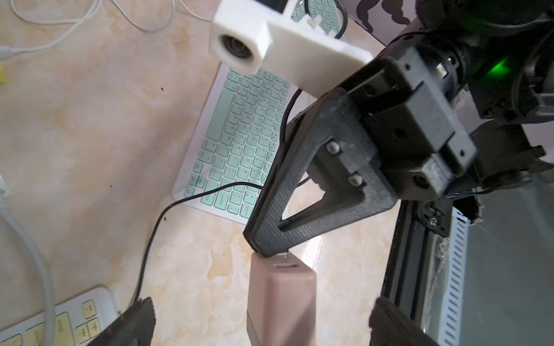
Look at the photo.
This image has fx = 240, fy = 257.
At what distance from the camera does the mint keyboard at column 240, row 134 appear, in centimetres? approx. 34 centimetres
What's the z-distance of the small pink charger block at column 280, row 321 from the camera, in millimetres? approx. 104 millimetres
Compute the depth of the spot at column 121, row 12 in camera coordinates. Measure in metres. approx. 0.34 metres
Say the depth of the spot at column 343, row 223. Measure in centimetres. approx. 13 centimetres
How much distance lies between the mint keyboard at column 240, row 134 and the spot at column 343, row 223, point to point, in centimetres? approx. 24 centimetres
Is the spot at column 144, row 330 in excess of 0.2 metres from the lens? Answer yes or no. no
